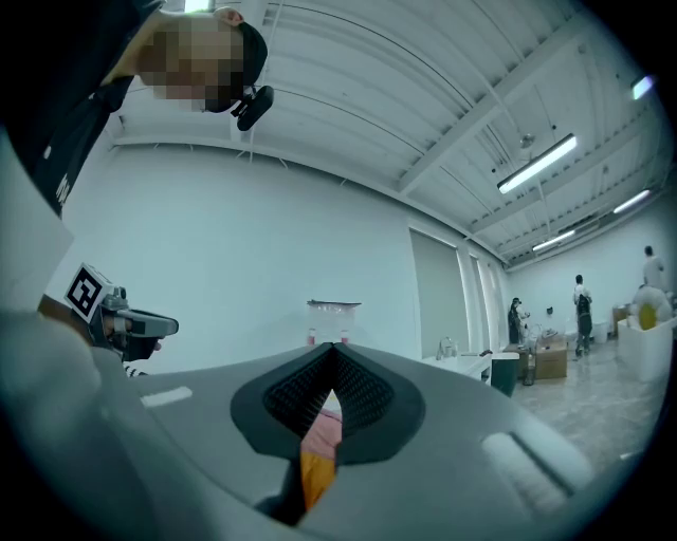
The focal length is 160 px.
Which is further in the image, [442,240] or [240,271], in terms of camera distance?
[442,240]

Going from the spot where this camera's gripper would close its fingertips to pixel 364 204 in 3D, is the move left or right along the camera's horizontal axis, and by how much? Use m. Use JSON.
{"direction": "right", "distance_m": 0.301}

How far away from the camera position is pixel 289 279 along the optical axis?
3.763 feet

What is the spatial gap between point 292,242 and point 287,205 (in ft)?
1.25

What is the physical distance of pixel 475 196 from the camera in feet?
5.81

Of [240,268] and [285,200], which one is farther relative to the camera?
[285,200]

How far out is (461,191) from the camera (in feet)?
5.78

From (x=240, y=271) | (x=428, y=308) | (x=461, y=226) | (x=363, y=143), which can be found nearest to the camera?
(x=240, y=271)

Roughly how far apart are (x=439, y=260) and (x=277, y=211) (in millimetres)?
2251

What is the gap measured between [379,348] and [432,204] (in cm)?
202.5

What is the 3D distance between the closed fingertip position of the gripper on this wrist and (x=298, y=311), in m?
1.06

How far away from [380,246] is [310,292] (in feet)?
2.82

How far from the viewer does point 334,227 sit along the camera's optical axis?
1.46 meters

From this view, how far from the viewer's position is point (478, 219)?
2209mm

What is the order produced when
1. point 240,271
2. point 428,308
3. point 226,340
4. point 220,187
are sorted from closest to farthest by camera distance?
1. point 226,340
2. point 240,271
3. point 220,187
4. point 428,308

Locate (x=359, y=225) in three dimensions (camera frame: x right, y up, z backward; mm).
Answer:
(210, 438, -1581)

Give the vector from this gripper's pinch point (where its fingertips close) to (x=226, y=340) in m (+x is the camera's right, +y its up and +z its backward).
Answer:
(-0.712, -0.413, -0.753)

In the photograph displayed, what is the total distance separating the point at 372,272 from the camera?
1450 millimetres

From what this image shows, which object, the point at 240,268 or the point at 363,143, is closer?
the point at 240,268

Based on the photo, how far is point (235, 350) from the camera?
0.86m

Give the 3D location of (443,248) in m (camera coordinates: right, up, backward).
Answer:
(1.728, 0.327, -2.341)

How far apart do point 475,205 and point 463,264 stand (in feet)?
3.40

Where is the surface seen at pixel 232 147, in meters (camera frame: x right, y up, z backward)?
(-1.047, 1.200, -1.178)

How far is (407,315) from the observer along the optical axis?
1.44 meters

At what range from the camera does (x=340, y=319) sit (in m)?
0.87

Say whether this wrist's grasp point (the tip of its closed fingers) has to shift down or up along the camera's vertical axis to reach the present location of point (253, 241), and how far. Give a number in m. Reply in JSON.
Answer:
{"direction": "up", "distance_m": 0.263}

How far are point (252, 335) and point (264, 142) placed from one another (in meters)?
1.71
